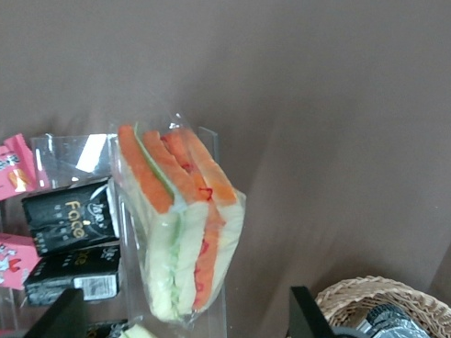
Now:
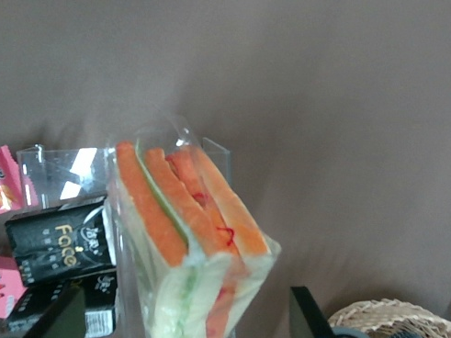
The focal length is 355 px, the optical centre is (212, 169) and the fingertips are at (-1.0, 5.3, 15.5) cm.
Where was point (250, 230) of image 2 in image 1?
[225, 187]
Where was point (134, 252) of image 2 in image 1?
[133, 213]
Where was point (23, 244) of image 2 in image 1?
[37, 218]
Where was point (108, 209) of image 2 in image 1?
[112, 188]
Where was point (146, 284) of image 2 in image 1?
[142, 238]
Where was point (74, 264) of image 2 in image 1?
[82, 236]
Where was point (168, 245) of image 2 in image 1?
[158, 199]
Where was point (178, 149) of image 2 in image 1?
[171, 130]
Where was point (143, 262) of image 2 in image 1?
[140, 218]
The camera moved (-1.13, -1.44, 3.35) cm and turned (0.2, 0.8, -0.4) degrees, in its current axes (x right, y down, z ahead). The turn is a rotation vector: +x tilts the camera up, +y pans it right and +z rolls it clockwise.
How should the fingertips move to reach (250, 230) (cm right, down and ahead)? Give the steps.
In image 1: (225, 187)
Lens distortion: small
With the camera's turn undone = (225, 187) rotated by (-0.2, -0.8, 0.4) degrees = (220, 188)
Disparity in y = 188 - 230 = -42 px
Pixels from centre = 188 - 169 = 19 px
Depth = (focal length · move down - pixels from centre · move ahead) / disparity = (355 · (-1.44) - 19 · 3.35) / (-42) = (-511.2 - 63.65) / (-42) = -574.85 / (-42) = 13.7 cm
Right of the camera = (x - centre x) · depth / focal length = (250 - 212) · 13.7 / 355 = 1.5 cm
Down from the camera = (y - centre y) · depth / focal length = (230 - 169) · 13.7 / 355 = 2.4 cm
From the fingertips = (right, down, depth) - fingertips = (1.5, 2.4, 13.7) - (-1.0, 5.3, 15.5) = (2.5, -2.9, -1.8) cm
If I closed now, would that point be between the fingertips? no
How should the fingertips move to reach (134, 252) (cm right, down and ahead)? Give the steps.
In image 1: (133, 213)
Lens distortion: small
With the camera's turn undone = (133, 213) rotated by (-0.2, -0.8, 0.4) degrees = (127, 214)
Disparity in y = 214 - 252 = -38 px
Pixels from centre = 214 - 169 = 45 px
Depth = (focal length · move down - pixels from centre · move ahead) / disparity = (355 · (-1.44) - 45 · 3.35) / (-38) = (-511.2 - 150.75) / (-38) = -661.95 / (-38) = 17.4 cm
Right of the camera = (x - centre x) · depth / focal length = (134 - 212) · 17.4 / 355 = -3.8 cm
Down from the camera = (y - centre y) · depth / focal length = (252 - 169) · 17.4 / 355 = 4.1 cm
From the fingertips = (right, down, depth) - fingertips = (-3.8, 4.1, 17.4) - (-1.0, 5.3, 15.5) = (-2.8, -1.2, 1.9) cm
If I closed now, would that point be between the fingertips? no
